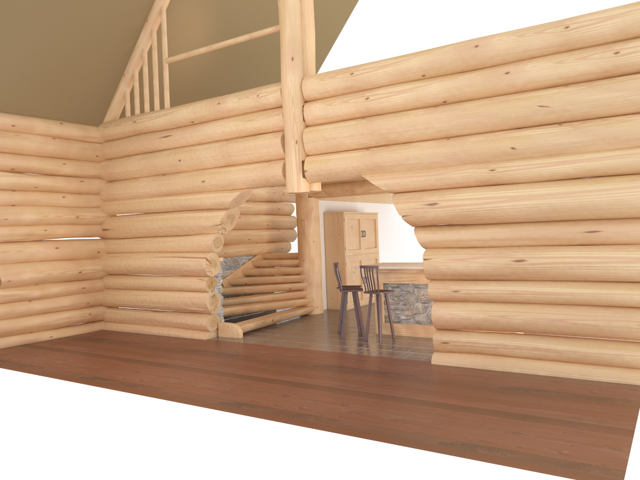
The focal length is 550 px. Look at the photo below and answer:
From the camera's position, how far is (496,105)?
7.34 meters

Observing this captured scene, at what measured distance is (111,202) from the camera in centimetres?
1190

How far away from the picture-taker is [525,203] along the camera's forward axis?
23.3 ft

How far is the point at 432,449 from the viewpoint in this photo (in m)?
4.81

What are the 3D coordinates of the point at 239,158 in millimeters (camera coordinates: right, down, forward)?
(-1430, -1452, 9870)

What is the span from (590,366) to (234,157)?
651cm

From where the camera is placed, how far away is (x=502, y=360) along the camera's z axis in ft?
24.1

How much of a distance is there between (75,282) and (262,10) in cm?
751

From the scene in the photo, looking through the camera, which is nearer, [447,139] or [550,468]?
[550,468]

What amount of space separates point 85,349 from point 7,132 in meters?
4.35

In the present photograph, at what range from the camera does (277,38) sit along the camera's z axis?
14.1 meters

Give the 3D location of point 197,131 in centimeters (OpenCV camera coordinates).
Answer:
(-231, -204, 1041)

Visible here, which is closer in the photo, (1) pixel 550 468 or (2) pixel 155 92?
(1) pixel 550 468

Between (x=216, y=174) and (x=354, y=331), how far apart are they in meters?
3.93

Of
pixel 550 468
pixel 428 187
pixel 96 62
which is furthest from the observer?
pixel 96 62

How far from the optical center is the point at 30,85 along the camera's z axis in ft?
34.1

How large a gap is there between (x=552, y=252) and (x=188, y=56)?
7.58m

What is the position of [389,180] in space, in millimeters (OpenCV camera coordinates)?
(1029, -880, 8257)

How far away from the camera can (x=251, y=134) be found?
986 cm

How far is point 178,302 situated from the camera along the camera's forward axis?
10.7 m

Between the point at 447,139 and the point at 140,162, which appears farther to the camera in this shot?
the point at 140,162

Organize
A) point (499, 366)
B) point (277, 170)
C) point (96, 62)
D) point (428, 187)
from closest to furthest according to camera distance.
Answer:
point (499, 366) < point (428, 187) < point (277, 170) < point (96, 62)

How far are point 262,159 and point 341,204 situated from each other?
5.19 meters
